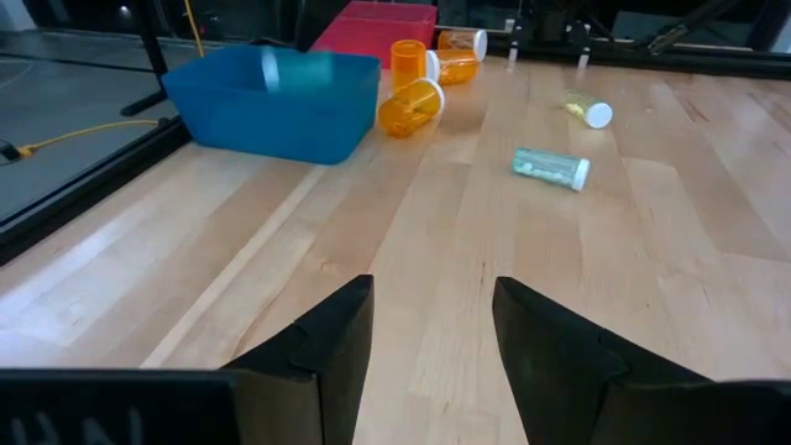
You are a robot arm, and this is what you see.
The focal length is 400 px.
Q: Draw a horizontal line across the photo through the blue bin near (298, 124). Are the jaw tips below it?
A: yes
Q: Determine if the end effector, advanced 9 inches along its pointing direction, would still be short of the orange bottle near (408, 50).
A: yes
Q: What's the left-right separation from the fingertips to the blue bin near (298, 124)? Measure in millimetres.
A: 100 millimetres to the left
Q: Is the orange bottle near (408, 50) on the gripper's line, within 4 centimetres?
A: no
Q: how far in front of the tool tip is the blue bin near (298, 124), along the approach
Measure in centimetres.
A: approx. 26.8 centimetres
